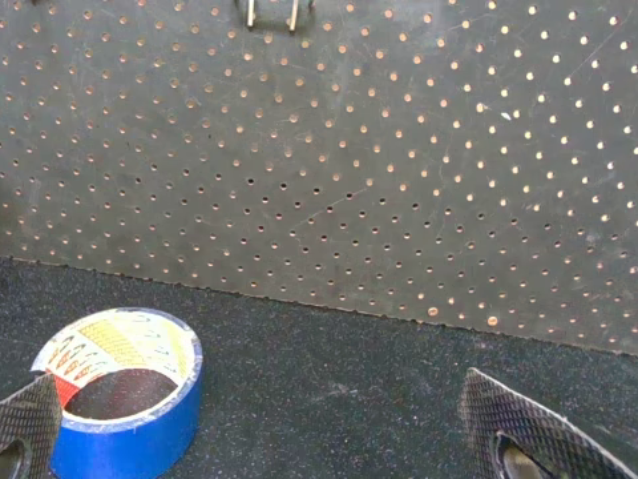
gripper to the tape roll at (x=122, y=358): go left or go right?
left

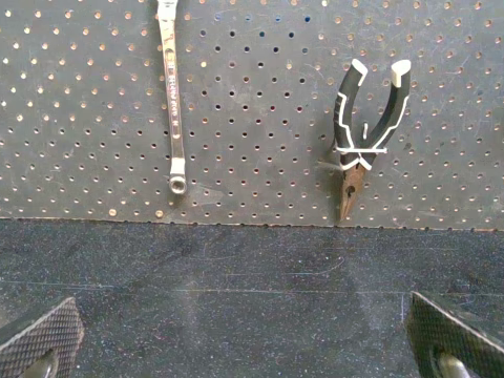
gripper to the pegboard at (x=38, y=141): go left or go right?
left

